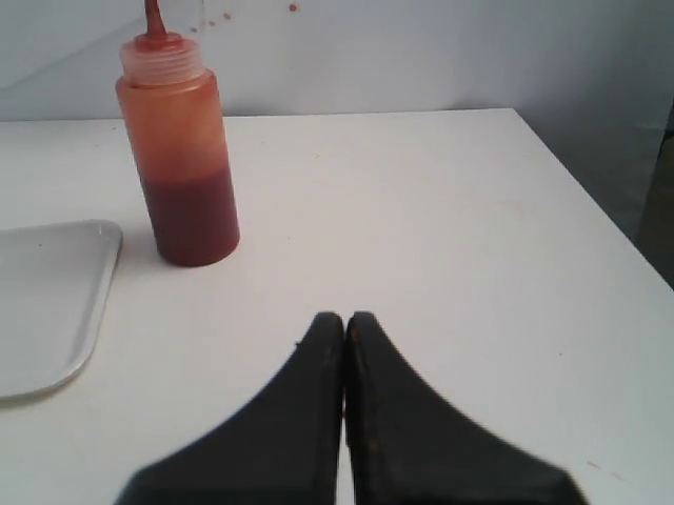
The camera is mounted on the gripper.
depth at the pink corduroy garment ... No pink corduroy garment in this image
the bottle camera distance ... 39.9 centimeters
